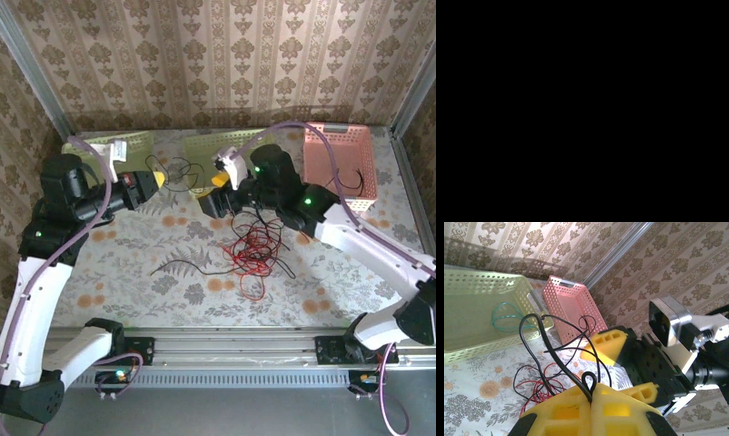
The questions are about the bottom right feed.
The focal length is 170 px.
Could you check if the pale yellow basket at pixel (489, 351) is closer to the camera than 100 centimeters? Format: JSON Answer: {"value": true}
Could you check if pixel (525, 371) is closer to the camera than 110 centimeters? Format: JSON Answer: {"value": true}
Could you check if pixel (668, 338) is closer to the camera than 30 centimeters? Format: JSON Answer: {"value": true}
Could you check if pixel (602, 366) is closer to the camera than 100 centimeters? Format: JSON Answer: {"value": true}
